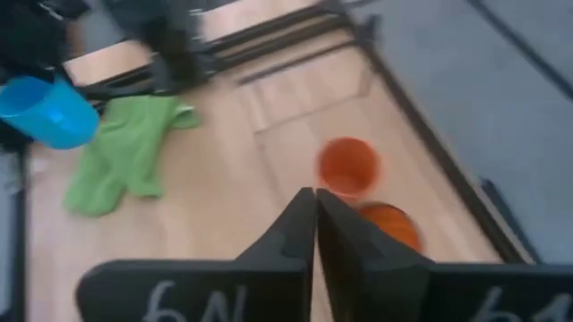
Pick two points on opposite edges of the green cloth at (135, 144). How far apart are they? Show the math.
Actual size ≈ 25.1 cm
Endpoints: (99, 215), (161, 97)
Size in pixels = sqrt((161 - 99)^2 + (215 - 97)^2) = 133 px
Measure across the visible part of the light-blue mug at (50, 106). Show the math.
Actual size ≈ 8.9 cm
Endpoints: (33, 137), (65, 80)
Size in pixels = sqrt((65 - 33)^2 + (137 - 80)^2) = 65 px
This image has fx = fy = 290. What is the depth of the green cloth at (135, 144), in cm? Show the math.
Depth = focal length * actual size / size in pixels = 290 * 25.1 / 133 = 54.7 cm
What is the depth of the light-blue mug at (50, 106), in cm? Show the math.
Depth = focal length * actual size / size in pixels = 290 * 8.9 / 65 = 39.7 cm
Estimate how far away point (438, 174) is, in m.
0.478
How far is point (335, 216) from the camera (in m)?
0.081
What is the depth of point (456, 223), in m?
0.441
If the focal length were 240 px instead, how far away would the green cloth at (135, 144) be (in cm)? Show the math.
Depth = focal length * actual size / size in pixels = 240 * 25.1 / 133 = 45.3 cm
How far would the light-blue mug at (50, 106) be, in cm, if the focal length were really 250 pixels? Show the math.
Depth = focal length * actual size / size in pixels = 250 * 8.9 / 65 = 34.2 cm
